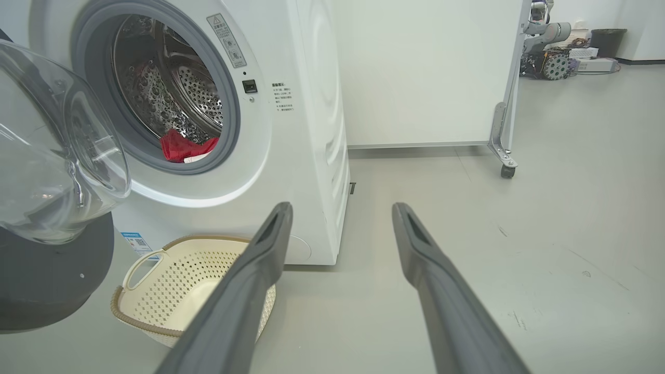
What's the camera depth reading for the spot at pixel (465, 79), in mm?
909
Using depth, how far is the spot at pixel (465, 79) from the spot at pixel (96, 300), in mm?
1356
Distance of the spot at pixel (96, 300) from the lens, in mm?
688
how much further is the spot at pixel (352, 55) than the spot at pixel (502, 295) from the cam
Measure in mm.
322
